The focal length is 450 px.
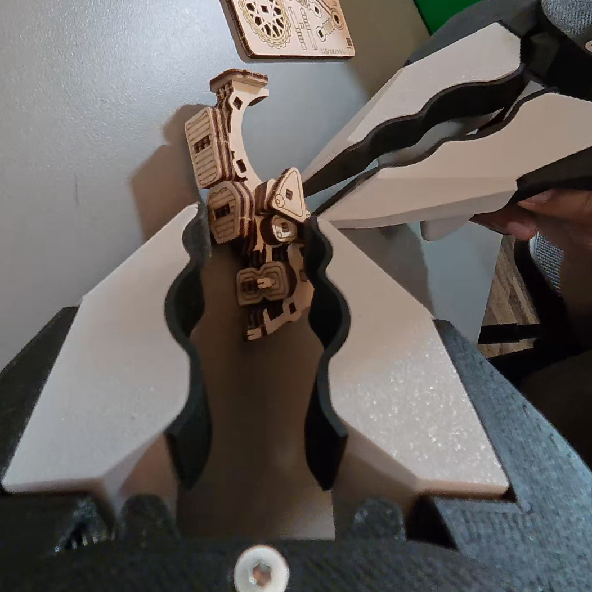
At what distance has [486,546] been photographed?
6.1cm

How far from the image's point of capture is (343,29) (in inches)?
9.32

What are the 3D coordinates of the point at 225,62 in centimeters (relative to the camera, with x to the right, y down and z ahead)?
(-2.8, -9.2, 17.0)

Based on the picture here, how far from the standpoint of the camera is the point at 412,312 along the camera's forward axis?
9.7 centimetres

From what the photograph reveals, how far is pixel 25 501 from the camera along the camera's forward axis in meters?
0.06

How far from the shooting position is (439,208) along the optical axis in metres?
0.15

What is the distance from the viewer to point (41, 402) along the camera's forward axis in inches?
2.90

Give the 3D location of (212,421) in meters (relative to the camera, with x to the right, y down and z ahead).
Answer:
(-0.026, 0.037, 0.139)

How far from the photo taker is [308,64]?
0.21 m

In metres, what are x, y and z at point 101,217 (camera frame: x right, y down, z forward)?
(-0.056, -0.023, 0.125)

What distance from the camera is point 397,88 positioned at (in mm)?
165

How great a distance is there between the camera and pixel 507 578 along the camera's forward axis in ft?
0.19
